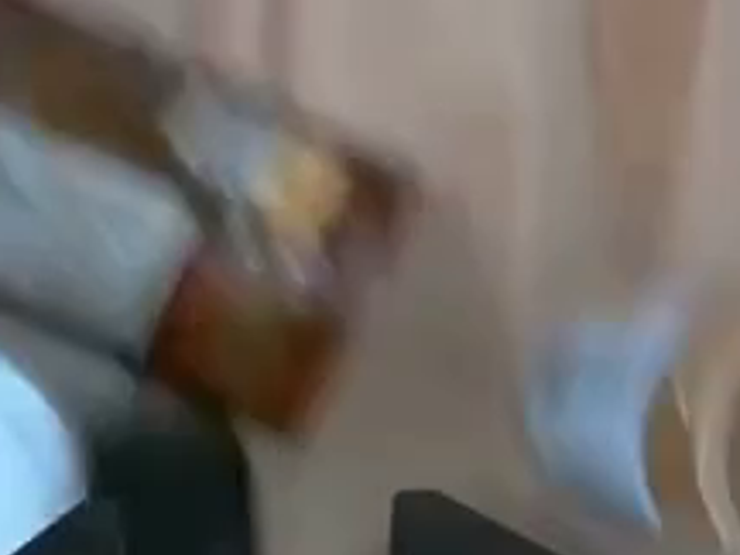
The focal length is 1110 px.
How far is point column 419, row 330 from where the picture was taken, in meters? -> I'd say 0.293 meters.
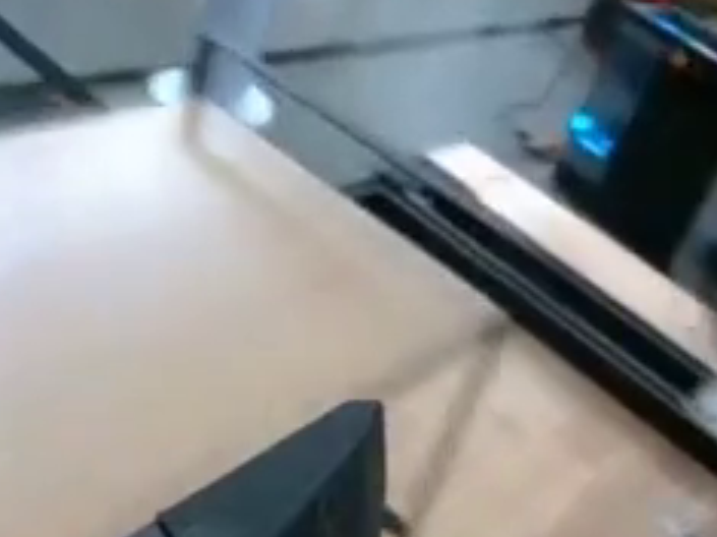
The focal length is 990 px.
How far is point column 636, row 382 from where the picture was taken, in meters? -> I'd say 0.650 meters.
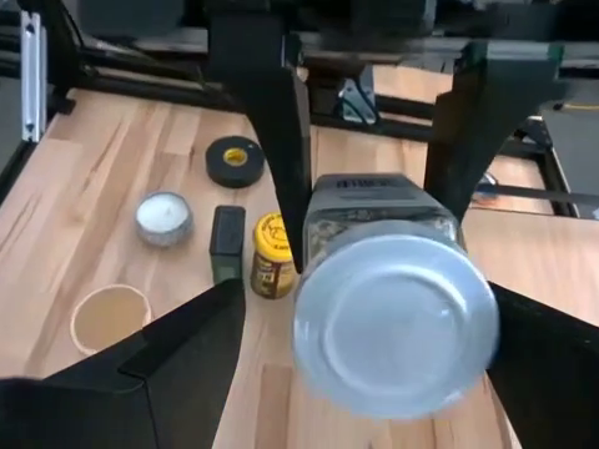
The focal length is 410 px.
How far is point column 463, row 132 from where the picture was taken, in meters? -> I'd say 0.124 meters.
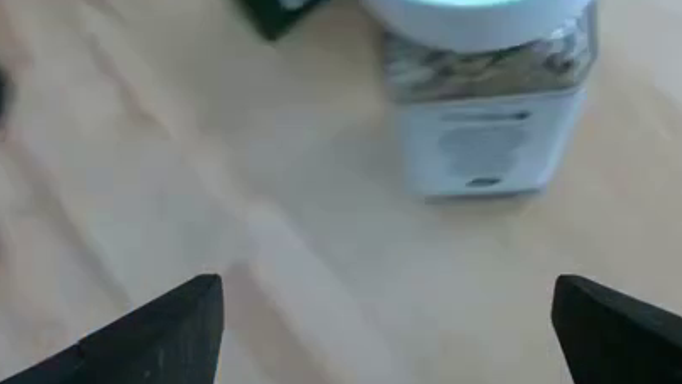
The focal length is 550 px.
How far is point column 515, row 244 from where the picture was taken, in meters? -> I'd say 0.314 meters.
